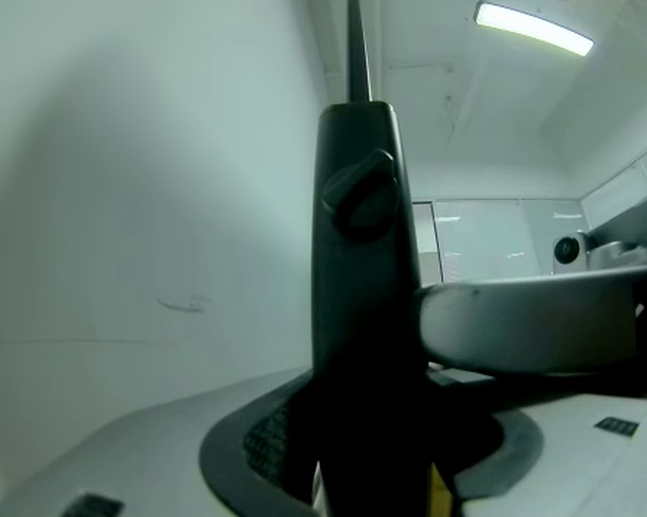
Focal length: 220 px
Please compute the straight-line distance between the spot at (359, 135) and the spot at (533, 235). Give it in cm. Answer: 317
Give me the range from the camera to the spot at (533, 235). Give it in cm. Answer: 194
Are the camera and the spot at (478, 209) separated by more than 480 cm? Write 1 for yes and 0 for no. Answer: 0
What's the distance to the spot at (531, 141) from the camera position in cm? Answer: 211
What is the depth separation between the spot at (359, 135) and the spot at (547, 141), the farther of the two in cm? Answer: 194
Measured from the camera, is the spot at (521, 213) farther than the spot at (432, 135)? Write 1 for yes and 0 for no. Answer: 0
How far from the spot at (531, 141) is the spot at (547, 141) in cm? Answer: 36
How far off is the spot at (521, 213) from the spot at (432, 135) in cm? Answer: 162
